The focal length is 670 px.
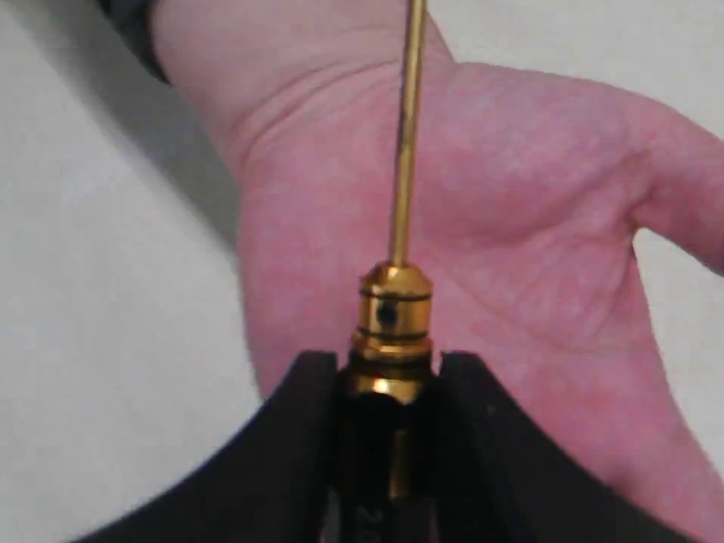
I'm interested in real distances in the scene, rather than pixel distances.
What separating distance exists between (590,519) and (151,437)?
0.782 feet

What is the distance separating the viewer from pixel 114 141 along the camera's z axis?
35.0 cm

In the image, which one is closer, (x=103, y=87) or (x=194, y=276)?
(x=194, y=276)

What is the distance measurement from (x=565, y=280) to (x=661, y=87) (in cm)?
23.2

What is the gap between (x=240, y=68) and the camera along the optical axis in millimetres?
179

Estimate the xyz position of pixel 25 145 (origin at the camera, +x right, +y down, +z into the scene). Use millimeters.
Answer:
(-175, -66, 354)

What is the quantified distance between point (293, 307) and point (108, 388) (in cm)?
17.0

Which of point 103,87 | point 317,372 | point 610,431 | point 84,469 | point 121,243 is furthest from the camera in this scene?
point 103,87

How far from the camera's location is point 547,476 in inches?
2.98

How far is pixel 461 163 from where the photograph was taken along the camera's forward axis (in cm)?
14.3

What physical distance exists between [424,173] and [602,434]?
2.51 inches

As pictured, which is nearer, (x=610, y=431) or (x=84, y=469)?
(x=610, y=431)

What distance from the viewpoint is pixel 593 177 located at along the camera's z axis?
0.14 meters

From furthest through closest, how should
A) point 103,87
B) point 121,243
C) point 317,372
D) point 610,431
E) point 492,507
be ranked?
point 103,87 → point 121,243 → point 610,431 → point 317,372 → point 492,507

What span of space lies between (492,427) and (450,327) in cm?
5.8

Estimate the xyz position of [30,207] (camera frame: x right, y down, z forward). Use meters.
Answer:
(-0.162, -0.032, 0.336)

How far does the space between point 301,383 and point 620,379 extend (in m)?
0.07

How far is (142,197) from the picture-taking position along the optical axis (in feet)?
1.09

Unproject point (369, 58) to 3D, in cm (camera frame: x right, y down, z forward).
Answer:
(0.2, -5.4, 16.9)

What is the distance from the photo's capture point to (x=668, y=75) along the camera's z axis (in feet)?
1.09

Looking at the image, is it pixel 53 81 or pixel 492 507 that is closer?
pixel 492 507

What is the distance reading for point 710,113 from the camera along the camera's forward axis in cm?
32.0

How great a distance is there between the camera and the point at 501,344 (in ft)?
0.46
